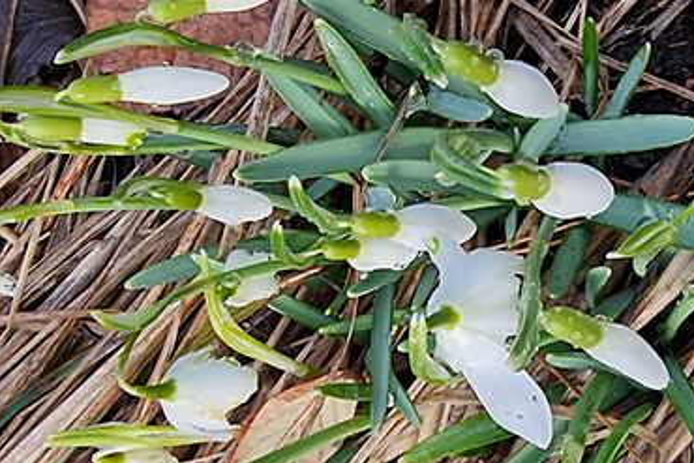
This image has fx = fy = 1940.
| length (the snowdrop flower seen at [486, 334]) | 33 mm |
